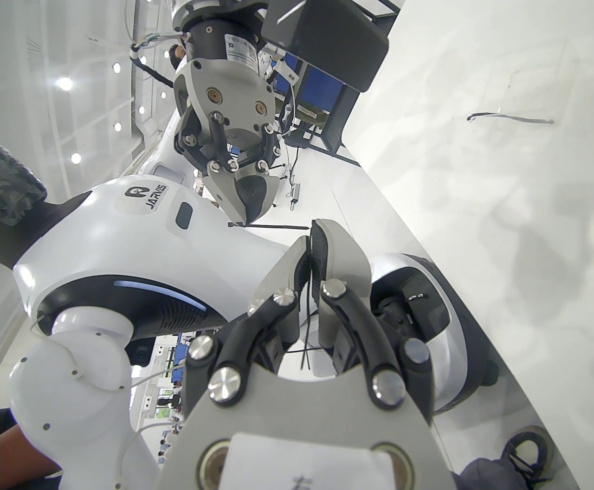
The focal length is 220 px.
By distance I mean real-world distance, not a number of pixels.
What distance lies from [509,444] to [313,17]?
0.997m

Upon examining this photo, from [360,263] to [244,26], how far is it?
0.632 ft

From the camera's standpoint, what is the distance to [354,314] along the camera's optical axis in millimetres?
76

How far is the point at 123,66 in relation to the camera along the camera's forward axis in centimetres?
387.5

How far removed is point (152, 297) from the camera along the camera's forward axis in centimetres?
31.6

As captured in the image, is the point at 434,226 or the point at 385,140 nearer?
the point at 434,226

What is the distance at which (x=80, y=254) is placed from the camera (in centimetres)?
27.4

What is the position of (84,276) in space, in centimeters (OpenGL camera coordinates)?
(-28.8, -5.4, -26.4)

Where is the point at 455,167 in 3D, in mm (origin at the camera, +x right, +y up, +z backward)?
(244, 111, -366)

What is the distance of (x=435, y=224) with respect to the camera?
375 mm

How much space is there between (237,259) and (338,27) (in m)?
0.380

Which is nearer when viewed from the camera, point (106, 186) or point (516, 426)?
point (106, 186)

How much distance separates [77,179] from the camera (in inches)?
141.39

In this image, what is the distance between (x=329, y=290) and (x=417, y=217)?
38.5 centimetres

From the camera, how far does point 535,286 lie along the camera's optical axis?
24.4 cm

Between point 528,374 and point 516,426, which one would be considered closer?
point 528,374

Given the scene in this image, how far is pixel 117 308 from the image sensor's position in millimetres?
291

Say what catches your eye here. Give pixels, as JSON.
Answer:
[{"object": "spare tie", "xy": [515, 118]}, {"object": "strip", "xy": [274, 225]}]
